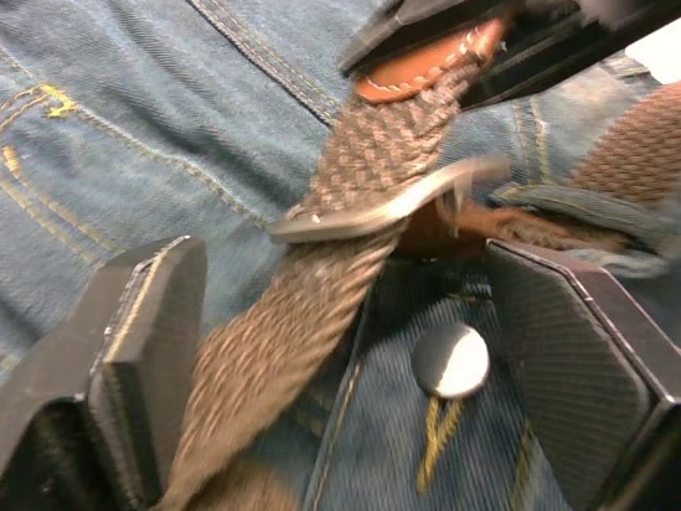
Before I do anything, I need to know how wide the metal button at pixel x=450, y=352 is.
1.7 centimetres
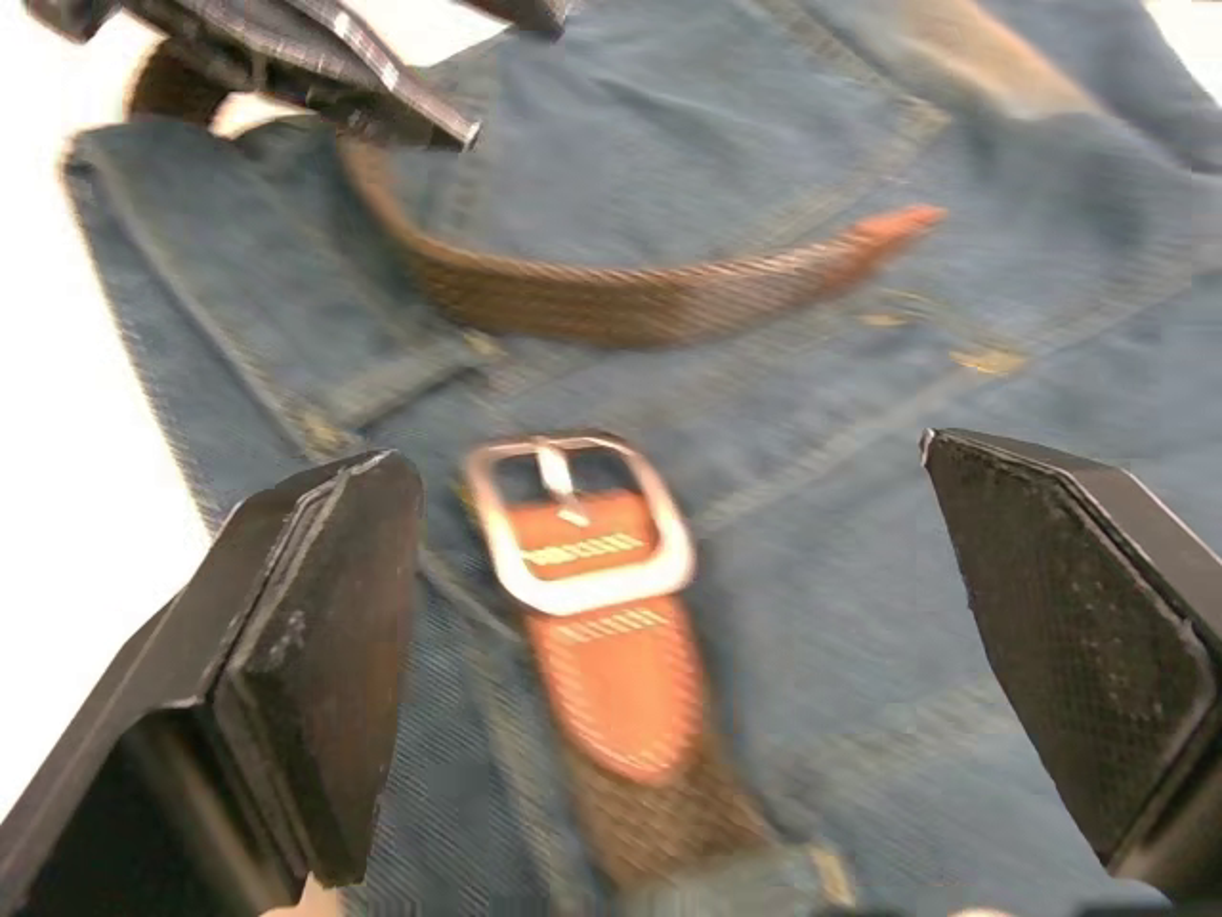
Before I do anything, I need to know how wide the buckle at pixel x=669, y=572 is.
4.2 centimetres
